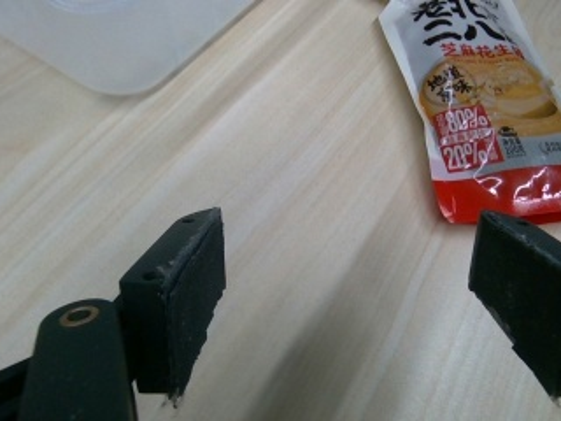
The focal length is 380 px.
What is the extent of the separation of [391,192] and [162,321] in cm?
11.8

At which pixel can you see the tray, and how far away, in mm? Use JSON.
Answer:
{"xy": [109, 42], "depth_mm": 185}

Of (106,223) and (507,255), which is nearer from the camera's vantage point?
(507,255)

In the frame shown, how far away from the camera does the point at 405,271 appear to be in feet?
0.478

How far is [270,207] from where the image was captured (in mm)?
155

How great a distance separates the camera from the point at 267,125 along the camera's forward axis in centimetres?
17.3

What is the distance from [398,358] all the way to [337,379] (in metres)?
0.023

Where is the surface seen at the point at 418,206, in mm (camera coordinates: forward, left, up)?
(158, -59, 2)

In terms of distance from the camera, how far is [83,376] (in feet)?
0.178

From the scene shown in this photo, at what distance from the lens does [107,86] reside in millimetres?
173

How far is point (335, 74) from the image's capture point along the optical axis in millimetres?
189

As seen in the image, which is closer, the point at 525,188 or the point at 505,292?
the point at 505,292

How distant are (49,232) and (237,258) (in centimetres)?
6.8

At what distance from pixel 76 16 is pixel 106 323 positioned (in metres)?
0.182

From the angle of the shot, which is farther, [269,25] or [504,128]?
[269,25]

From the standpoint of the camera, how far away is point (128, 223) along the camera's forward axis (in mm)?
149

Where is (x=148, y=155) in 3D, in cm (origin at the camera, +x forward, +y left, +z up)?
(16.2, 5.4, 2.3)

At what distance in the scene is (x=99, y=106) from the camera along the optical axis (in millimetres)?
171
